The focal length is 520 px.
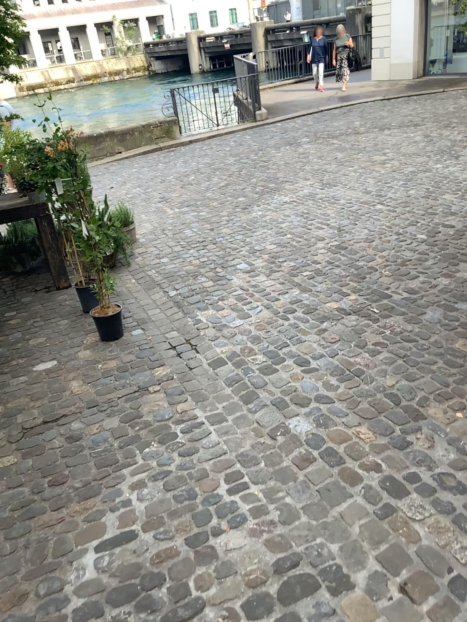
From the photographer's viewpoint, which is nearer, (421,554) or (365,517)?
(421,554)

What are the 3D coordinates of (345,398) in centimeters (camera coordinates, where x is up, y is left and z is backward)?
(-45, -54, -248)

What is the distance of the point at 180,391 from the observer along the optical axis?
2760 mm

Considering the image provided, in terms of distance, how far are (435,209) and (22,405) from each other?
12.8 ft

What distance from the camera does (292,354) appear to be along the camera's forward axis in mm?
2914

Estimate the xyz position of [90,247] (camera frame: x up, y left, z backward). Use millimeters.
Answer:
(356, 897, -3260)

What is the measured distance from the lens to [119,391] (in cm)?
281

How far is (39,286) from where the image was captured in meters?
4.59

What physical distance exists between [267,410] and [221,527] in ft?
2.34

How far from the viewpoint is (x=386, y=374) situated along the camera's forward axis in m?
2.62

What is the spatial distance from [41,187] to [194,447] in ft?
7.20

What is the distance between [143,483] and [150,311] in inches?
69.7

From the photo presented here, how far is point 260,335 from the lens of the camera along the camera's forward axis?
3176 mm

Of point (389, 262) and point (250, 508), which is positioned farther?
point (389, 262)

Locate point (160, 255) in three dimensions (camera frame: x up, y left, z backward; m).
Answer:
(0.45, 0.66, -4.78)

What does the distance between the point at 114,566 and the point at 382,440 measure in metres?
1.16

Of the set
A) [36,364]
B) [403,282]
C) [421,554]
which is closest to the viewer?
[421,554]

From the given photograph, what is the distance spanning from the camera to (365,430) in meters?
2.25

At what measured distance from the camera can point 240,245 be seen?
4.68 m

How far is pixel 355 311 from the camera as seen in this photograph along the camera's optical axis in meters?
3.28

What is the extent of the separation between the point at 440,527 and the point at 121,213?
2478 millimetres

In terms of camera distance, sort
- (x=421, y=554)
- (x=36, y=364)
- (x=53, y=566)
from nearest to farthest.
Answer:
(x=421, y=554)
(x=53, y=566)
(x=36, y=364)
